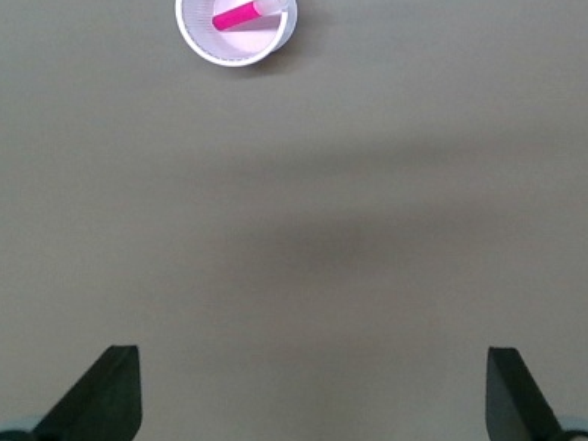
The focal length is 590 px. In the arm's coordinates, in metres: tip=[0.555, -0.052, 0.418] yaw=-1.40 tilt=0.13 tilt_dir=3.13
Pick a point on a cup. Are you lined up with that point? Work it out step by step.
Cup: at (187, 17)
Where the gripper would land: (352, 109)
Offset right in the image ≈ -0.132 m
Offset up in the image ≈ 0.093 m
Image right, in the arm's axes = (cos(yaw), sin(yaw)) = (cos(-1.40), sin(-1.40)) = (0.170, -0.985)
Image up, in the arm's axes = (-sin(yaw), cos(yaw)) = (0.985, 0.170)
Move = offset right * image right + offset up * image up = -0.132 * (0.170, -0.985) + 0.093 * (0.985, 0.170) = (0.069, 0.146) m
Goal = tip + move = (0.555, -0.052) + (0.069, 0.146) = (0.624, 0.094) m
Distance to move = sqrt(0.069^2 + 0.146^2) = 0.161 m
Lined up (within 0.02 m)? 0.161 >= 0.02, so no
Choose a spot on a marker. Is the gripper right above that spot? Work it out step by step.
Marker: at (240, 14)
Where the gripper would land: (352, 109)
Offset right in the image ≈ -0.093 m
Offset up in the image ≈ 0.094 m
Image right, in the arm's axes = (cos(yaw), sin(yaw)) = (cos(-1.40), sin(-1.40)) = (0.170, -0.985)
Image up, in the arm's axes = (-sin(yaw), cos(yaw)) = (0.985, 0.170)
Move = offset right * image right + offset up * image up = -0.093 * (0.170, -0.985) + 0.094 * (0.985, 0.170) = (0.077, 0.108) m
Goal = tip + move = (0.555, -0.052) + (0.077, 0.108) = (0.632, 0.056) m
Distance to move = sqrt(0.077^2 + 0.108^2) = 0.133 m
Lined up (within 0.02 m)? 0.133 >= 0.02, so no
